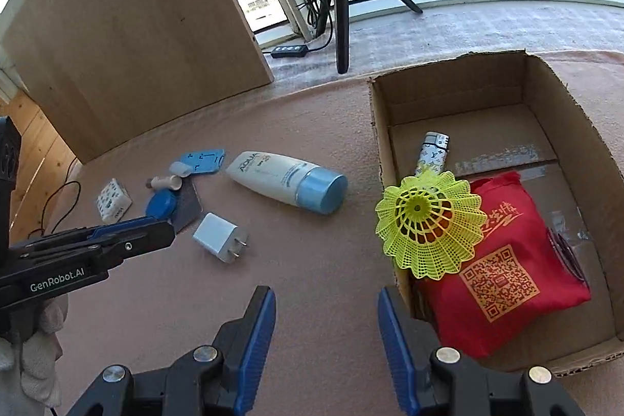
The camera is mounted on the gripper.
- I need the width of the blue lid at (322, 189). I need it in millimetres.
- 40 mm
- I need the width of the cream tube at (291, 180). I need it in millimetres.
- 43 mm
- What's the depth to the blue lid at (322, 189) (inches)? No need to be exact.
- 11 in
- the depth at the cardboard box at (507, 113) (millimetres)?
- 267 mm
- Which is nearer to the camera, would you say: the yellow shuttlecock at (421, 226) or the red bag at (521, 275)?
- the red bag
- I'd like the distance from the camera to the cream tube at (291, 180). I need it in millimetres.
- 284 mm
